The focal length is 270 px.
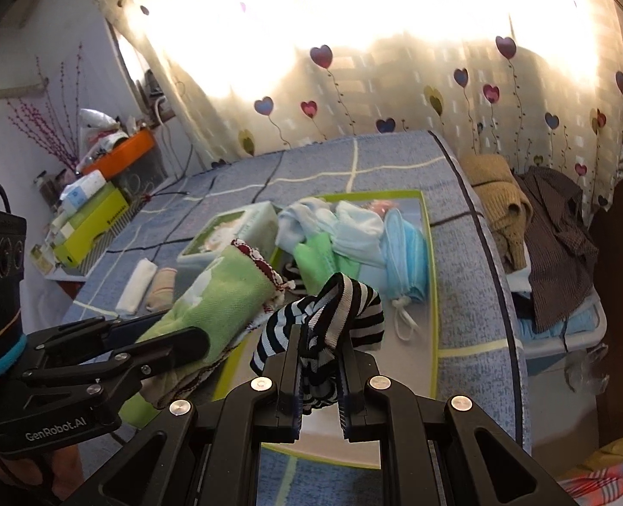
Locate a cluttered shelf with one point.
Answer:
(93, 212)

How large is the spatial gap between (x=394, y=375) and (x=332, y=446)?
70 mm

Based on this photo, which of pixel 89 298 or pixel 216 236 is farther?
pixel 89 298

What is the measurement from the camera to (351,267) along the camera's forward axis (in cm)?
24.8

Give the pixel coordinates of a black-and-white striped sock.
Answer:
(330, 311)

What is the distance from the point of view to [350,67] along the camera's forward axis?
0.49 meters

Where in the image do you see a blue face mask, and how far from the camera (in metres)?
(405, 251), 0.219 metres

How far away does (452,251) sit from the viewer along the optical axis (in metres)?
0.24

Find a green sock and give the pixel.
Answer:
(313, 257)

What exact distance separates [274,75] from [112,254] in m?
0.58

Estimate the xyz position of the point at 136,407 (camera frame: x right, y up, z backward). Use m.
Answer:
(-0.137, -0.118, -0.145)

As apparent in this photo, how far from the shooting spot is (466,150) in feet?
1.74

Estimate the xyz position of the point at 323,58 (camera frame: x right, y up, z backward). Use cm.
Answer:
(2.5, 46.1, -50.3)

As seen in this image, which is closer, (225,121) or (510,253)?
(510,253)

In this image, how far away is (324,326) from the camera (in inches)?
3.70

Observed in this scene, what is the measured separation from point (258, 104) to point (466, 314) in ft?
1.92

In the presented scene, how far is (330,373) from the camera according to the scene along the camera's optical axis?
9.7 cm

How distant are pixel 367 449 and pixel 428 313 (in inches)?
4.55

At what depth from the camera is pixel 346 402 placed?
7.1 cm

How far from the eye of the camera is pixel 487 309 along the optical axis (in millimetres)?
180

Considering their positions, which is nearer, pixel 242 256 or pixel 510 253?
pixel 242 256
